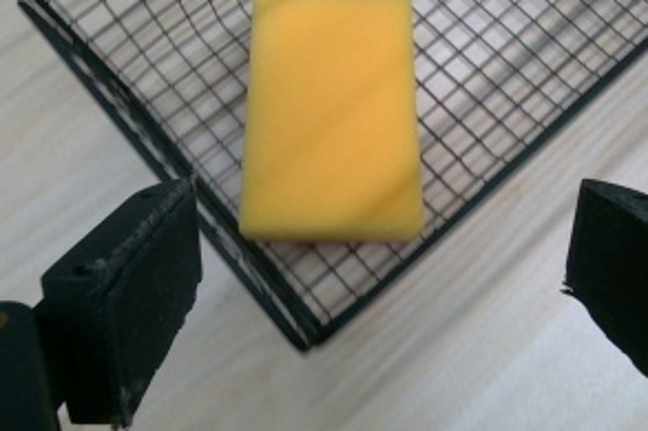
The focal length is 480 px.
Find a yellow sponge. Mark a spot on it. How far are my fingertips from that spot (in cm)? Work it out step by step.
Where the fingertips would meet: pixel (383, 204), depth ≈ 11.4 cm
Yellow sponge: pixel (330, 162), depth ≈ 18.1 cm
Forward = object depth - fingertip depth = 18.1 - 11.4 = 6.7 cm
Right of the fingertips ≈ -1.4 cm
Down from the fingertips ≈ -1.1 cm
Distance = √(forward² + right² + down²) = √(6.7² + (-1.4)² + (-1.1)²) = 6.9 cm
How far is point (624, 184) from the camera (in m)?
0.217
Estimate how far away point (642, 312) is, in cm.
7.8
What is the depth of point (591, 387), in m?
0.194
